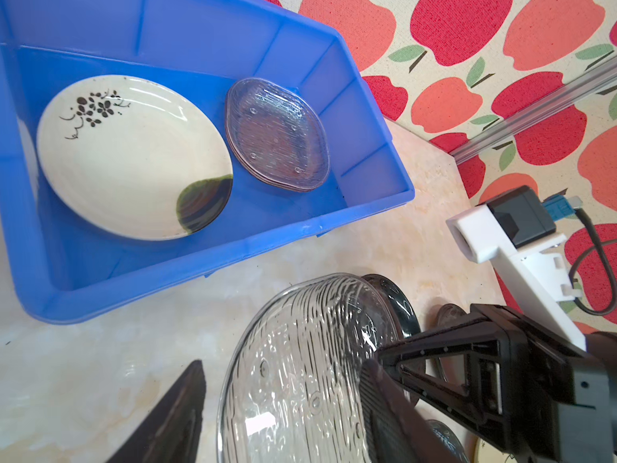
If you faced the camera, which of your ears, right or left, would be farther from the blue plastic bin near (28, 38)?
left

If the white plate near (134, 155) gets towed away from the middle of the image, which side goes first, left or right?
left

